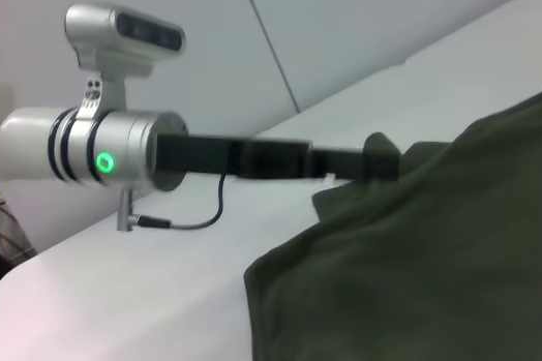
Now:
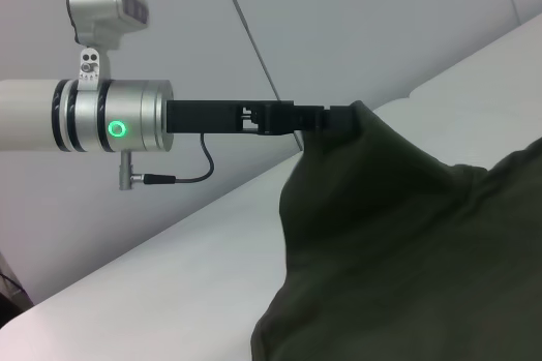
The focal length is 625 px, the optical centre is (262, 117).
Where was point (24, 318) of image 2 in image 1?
[28, 265]
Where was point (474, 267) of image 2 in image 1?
[458, 213]
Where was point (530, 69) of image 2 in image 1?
[522, 37]
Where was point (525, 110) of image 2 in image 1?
[515, 74]
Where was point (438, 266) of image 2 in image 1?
[424, 213]
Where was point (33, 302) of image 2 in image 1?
[37, 252]
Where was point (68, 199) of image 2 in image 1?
hidden
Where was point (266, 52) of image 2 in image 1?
[266, 15]
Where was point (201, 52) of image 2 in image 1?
[202, 13]
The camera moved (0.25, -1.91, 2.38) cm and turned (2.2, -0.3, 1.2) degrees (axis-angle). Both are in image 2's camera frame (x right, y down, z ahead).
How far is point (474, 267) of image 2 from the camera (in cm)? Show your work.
Same point in image 1: (458, 213)
Lens distortion: small
Corrected for the turn = (458, 213) rotated by (-2.2, 0.3, -1.2) degrees = (465, 234)
Parallax in y = 234 - 267 = -33 px
Pixels from centre = 234 - 117 = 117 px
Depth = (focal length * move down - pixels from centre * move ahead) / parallax = (625 * (-1.91) - 117 * 2.38) / (-33) = (-1193.75 - 278.46) / (-33) = -1472.21 / (-33) = 44.6 cm
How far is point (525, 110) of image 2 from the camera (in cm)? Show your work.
Same point in image 1: (515, 74)
Lens distortion: small
Corrected for the turn = (515, 74) rotated by (-2.2, 0.3, -1.2) degrees = (518, 93)
Parallax in y = 93 - 110 = -17 px
Pixels from centre = 93 - 117 = -24 px
Depth = (focal length * move down - pixels from centre * move ahead) / parallax = (625 * (-1.91) - (-24) * 2.38) / (-17) = (-1193.75 - (-57.12)) / (-17) = -1136.63 / (-17) = 66.9 cm
